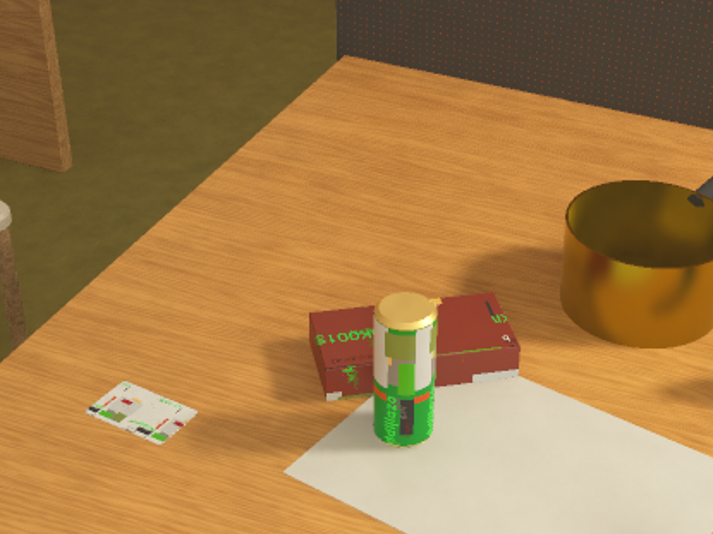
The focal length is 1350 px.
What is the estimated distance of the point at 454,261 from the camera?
1434mm

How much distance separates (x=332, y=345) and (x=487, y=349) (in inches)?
5.59

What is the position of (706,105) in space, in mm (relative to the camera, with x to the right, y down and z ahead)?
(441, -204, 1681)

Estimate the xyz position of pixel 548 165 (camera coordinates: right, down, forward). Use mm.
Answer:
(230, -122, 1612)

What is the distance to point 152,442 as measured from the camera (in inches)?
46.86

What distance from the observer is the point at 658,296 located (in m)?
1.266

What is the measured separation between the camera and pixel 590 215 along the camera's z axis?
1.390 metres

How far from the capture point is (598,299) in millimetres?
1295

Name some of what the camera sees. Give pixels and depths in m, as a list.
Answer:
- card [141,412]: 1.223 m

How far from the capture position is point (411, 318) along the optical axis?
3.647 feet

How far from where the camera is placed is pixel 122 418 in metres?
1.217

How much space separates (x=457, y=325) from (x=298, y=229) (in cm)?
28.6

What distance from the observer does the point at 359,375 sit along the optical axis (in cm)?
122.4
